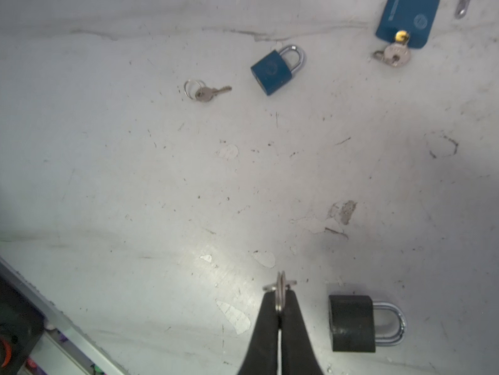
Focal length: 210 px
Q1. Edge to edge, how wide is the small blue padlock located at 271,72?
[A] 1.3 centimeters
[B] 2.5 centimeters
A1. [B]

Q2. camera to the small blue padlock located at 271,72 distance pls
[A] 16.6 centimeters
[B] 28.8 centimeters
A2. [A]

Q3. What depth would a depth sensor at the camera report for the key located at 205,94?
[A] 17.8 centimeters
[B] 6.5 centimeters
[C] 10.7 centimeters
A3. [A]

